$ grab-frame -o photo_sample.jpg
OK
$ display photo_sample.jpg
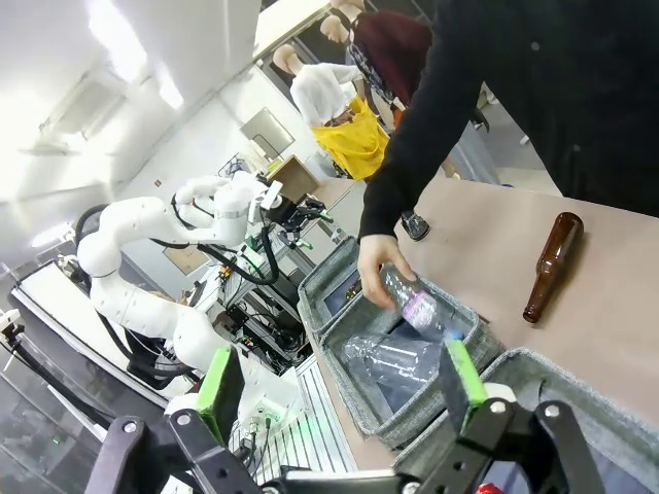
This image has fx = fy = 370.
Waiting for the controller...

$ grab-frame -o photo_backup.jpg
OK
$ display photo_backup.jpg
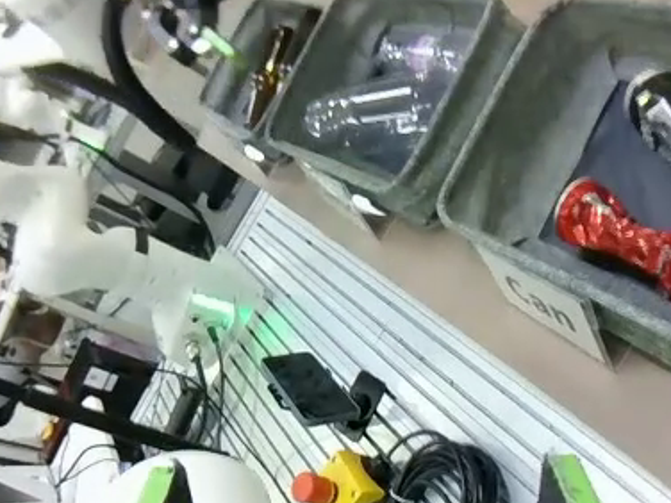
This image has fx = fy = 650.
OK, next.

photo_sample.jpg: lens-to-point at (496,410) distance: 3.6 inches
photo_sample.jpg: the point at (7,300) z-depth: 107.7 inches
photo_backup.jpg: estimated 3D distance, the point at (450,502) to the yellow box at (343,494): 4.9 inches
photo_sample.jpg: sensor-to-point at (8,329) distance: 18.1 inches
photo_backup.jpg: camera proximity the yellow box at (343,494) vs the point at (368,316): the yellow box at (343,494)
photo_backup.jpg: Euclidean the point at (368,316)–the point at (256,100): 15.9 inches
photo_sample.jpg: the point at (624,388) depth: 12.2 inches
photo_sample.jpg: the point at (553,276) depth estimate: 18.5 inches
